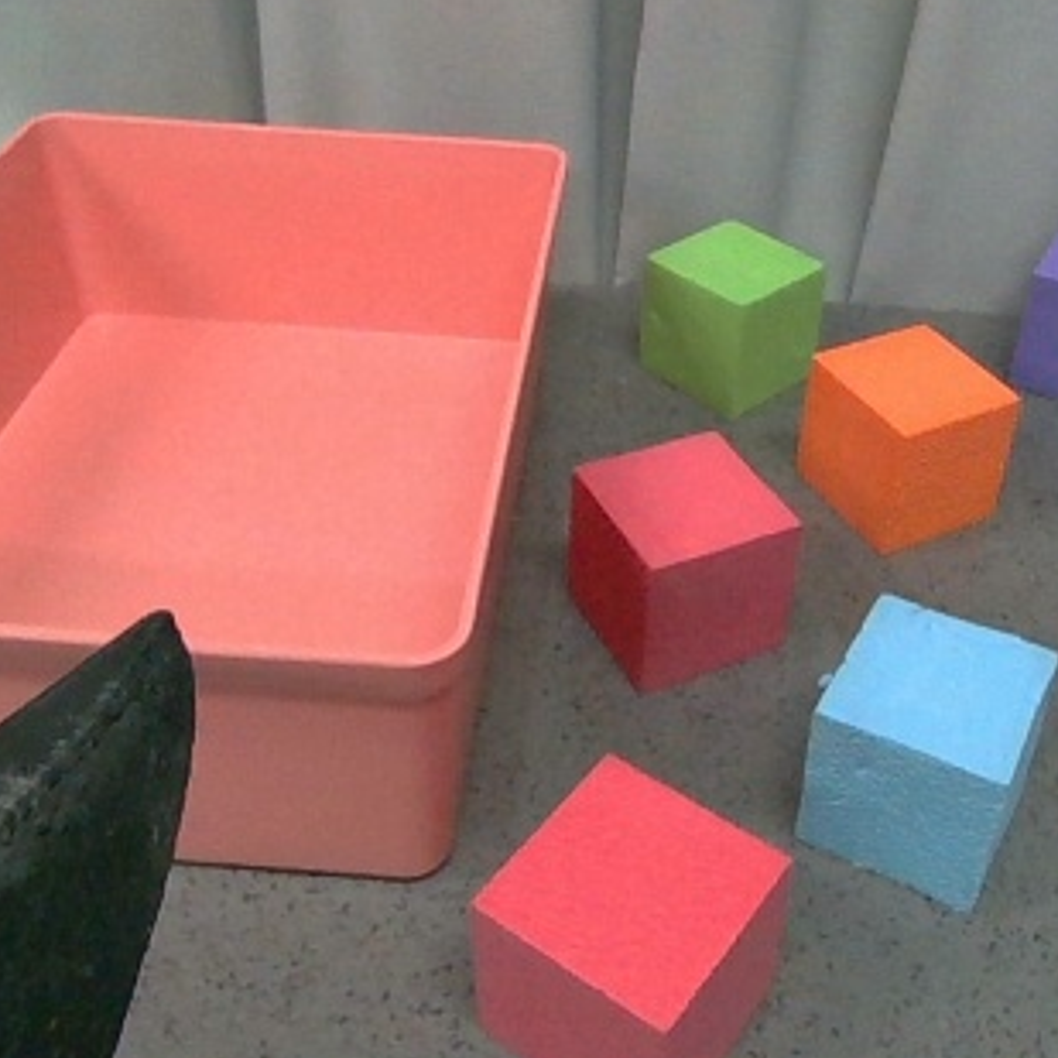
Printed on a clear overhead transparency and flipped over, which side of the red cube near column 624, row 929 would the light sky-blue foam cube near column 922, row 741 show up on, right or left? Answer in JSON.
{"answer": "left"}
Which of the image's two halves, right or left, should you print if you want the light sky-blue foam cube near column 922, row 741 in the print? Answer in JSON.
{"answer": "right"}
